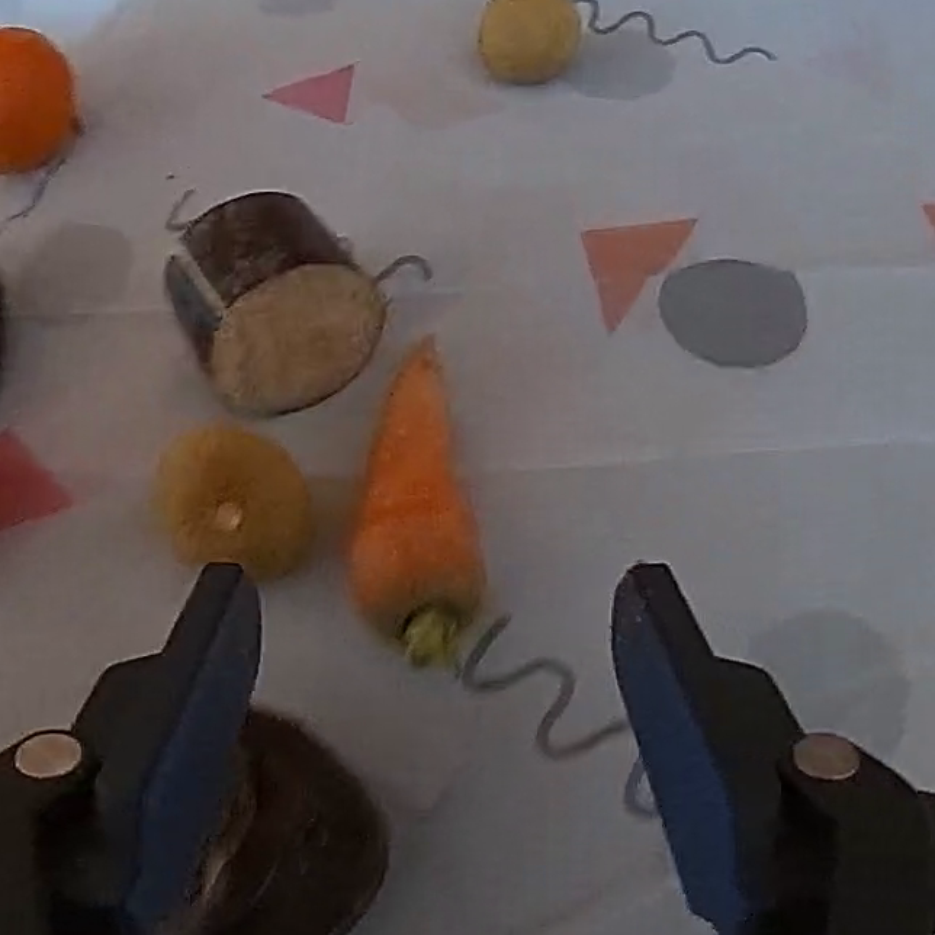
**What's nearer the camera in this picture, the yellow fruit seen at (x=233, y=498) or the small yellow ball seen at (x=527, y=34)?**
The yellow fruit

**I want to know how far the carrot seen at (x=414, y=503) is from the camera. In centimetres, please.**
14.1 cm

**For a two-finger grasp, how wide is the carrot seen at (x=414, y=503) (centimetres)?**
1.9 cm

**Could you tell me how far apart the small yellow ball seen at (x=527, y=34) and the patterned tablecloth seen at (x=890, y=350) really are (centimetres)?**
11.5 cm

